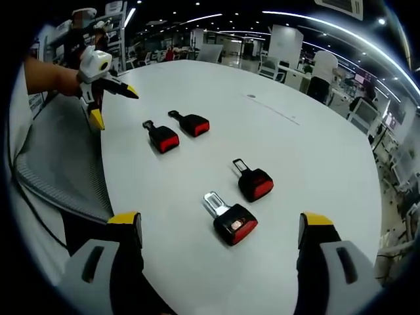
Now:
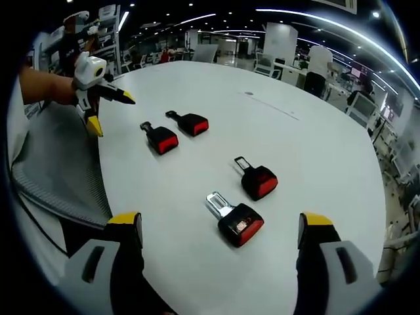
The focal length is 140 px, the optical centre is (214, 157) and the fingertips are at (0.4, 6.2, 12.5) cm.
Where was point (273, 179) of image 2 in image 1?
[269, 182]
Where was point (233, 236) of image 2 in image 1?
[227, 235]
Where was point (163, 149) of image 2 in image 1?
[165, 148]
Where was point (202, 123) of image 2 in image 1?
[203, 124]
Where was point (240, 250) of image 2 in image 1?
[234, 249]
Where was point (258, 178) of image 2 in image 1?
[254, 181]
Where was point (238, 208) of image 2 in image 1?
[233, 208]
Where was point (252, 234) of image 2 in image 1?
[246, 234]
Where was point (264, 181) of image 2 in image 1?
[259, 184]
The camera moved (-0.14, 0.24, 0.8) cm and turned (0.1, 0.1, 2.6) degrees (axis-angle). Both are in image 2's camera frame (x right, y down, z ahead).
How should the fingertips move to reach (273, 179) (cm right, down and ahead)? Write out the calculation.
In image 1: (269, 182)
Lens distortion: small
Without the rotation = (269, 182) rotated by (-0.1, -0.1, -2.6) degrees = (270, 180)
Disparity in x = 270 - 273 = -3 px, too small to triangulate
Estimated depth ≈ 22.0 cm
Right of the camera ≈ 10.0 cm
Down from the camera ≈ 3.8 cm
Offset = (right, down, depth) - fingertips = (10.0, 3.8, 22.0) - (0.4, 6.2, 12.5) = (9.6, -2.4, 9.5) cm
If I closed now, would that point be between the fingertips? no
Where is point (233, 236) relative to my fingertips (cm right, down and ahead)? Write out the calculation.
In image 1: (227, 235)
Lens distortion: too large to triangulate
Estimated depth ≈ 15.7 cm
Right of the camera ≈ 2.5 cm
Down from the camera ≈ 10.2 cm
Offset = (right, down, depth) - fingertips = (2.5, 10.2, 15.7) - (0.4, 6.2, 12.5) = (2.1, 4.0, 3.2) cm
If I closed now, would that point be between the fingertips? no
